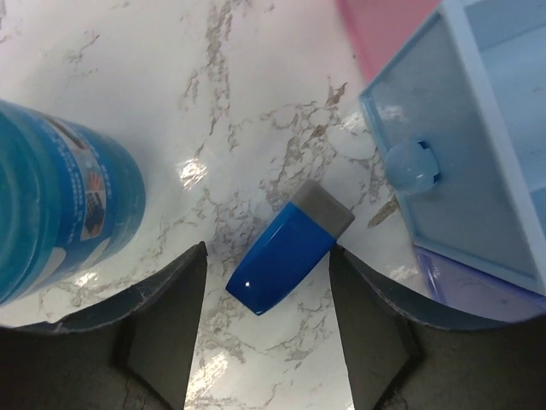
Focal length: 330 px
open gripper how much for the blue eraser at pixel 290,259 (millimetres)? 23 millimetres
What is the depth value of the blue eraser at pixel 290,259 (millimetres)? 126 millimetres
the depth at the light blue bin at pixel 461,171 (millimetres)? 95 millimetres
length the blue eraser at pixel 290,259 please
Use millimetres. 55 millimetres
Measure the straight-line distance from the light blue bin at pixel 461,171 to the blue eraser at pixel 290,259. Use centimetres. 6.4 centimetres
